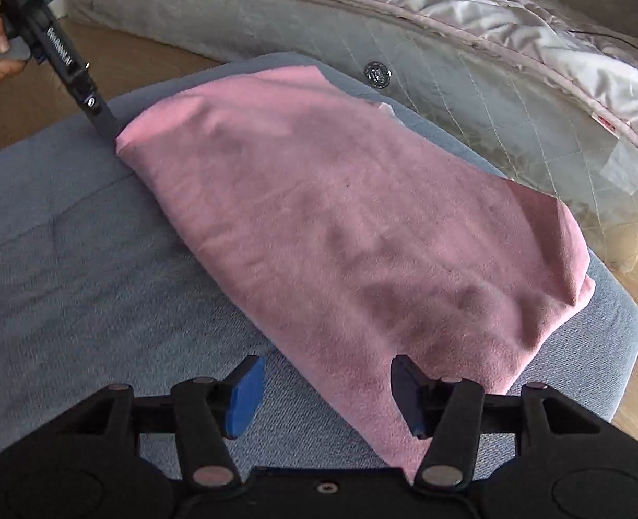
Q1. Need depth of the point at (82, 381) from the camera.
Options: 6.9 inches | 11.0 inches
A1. 6.9 inches

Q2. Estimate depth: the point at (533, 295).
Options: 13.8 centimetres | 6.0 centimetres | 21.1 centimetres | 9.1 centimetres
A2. 21.1 centimetres

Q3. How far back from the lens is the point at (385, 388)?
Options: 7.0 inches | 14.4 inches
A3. 7.0 inches

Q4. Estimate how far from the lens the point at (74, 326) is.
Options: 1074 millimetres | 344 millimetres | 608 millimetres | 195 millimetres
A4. 195 millimetres

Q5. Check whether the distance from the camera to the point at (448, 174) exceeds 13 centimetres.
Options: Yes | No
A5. Yes

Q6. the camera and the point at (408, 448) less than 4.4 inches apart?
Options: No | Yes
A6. No

